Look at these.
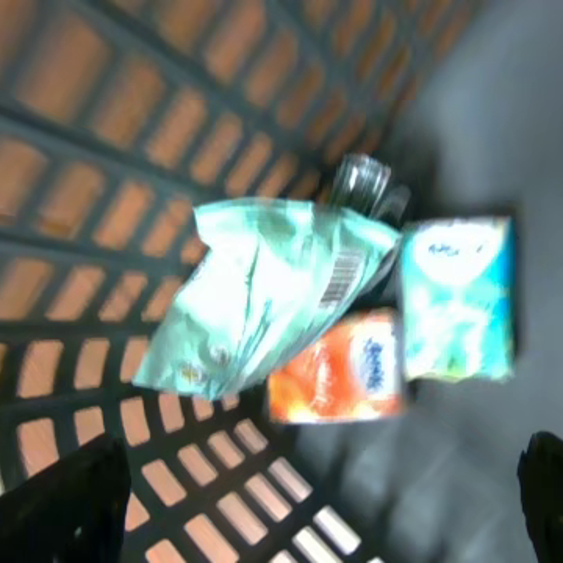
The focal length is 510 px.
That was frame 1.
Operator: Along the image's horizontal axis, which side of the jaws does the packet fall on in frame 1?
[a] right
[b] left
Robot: a
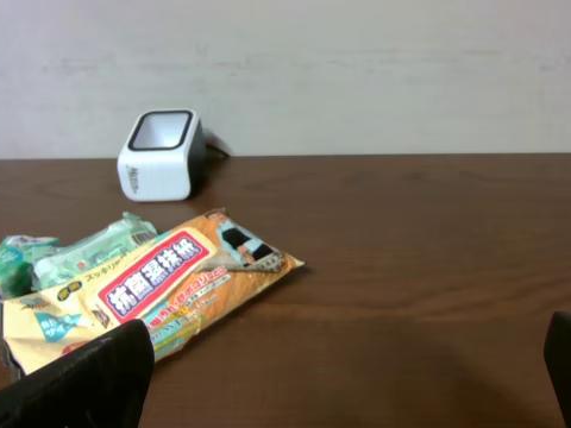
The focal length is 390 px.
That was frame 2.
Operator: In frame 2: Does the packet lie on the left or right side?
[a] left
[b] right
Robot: a
